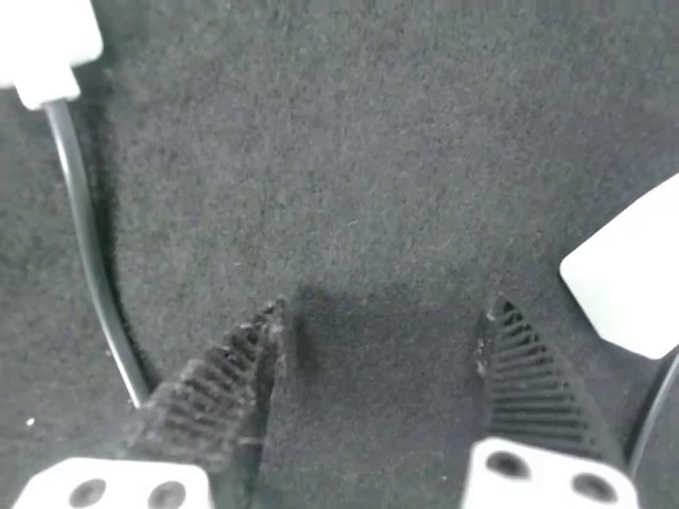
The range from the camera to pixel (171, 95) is 12.0 centimeters.
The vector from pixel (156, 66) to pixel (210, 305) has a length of 6.2 centimeters.
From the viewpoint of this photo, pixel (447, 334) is 13.7 centimeters away.
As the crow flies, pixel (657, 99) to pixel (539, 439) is 10.9 centimeters.
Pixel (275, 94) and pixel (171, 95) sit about 2.6 centimeters from each other.
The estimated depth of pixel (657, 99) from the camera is 13.5 centimeters.
